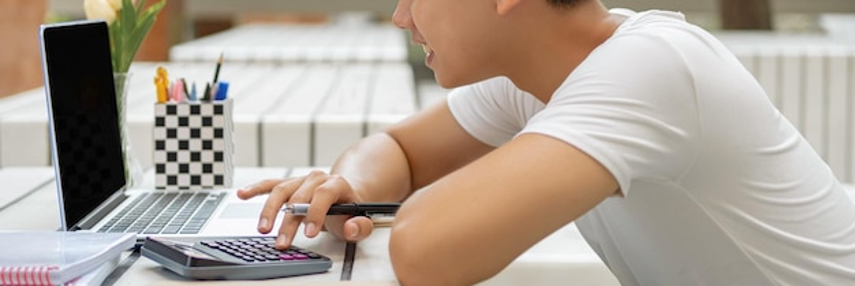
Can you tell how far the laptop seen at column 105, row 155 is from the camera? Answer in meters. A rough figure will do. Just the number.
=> 2.3
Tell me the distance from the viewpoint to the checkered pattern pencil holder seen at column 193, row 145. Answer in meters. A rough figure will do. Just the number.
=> 2.5
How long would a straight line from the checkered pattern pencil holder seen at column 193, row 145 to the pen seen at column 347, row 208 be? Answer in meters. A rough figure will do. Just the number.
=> 0.4
